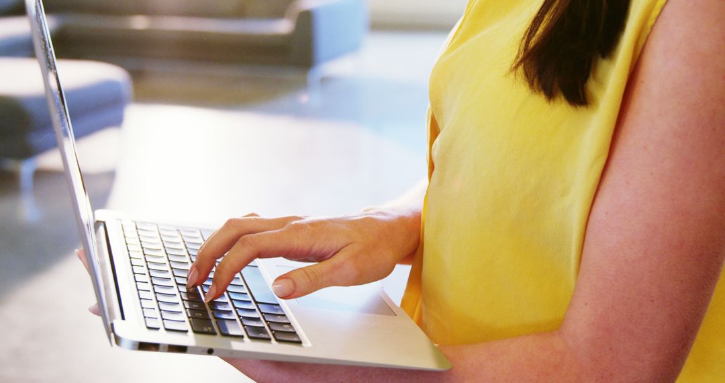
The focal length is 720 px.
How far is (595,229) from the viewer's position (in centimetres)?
52

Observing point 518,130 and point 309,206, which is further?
point 309,206

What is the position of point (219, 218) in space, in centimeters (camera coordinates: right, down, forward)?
(-59, 11, 297)

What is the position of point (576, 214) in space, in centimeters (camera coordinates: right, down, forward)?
(16, 2, 55)

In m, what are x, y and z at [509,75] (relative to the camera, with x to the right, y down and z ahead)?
(0.13, -0.10, 0.63)

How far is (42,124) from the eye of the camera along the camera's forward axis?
3.17 m

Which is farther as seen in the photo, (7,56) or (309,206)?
(7,56)

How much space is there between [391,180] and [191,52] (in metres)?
2.81

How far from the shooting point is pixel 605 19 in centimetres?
55

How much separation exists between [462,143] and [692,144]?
0.22 m

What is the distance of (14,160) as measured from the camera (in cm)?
329

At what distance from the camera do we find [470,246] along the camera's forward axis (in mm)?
663

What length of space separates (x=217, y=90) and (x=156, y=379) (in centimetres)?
363

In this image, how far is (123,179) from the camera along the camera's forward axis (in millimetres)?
3404

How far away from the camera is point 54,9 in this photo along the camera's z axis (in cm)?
614

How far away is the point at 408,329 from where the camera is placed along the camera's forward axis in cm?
64

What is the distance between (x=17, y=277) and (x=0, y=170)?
1073mm

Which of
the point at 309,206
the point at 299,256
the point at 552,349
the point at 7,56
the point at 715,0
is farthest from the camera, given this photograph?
the point at 7,56

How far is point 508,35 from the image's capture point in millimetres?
661

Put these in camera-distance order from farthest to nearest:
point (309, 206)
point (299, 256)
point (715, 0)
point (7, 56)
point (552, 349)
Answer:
point (7, 56) > point (309, 206) > point (299, 256) > point (552, 349) > point (715, 0)

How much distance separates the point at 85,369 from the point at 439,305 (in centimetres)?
153

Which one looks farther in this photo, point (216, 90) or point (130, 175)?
point (216, 90)

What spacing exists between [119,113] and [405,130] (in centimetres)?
161
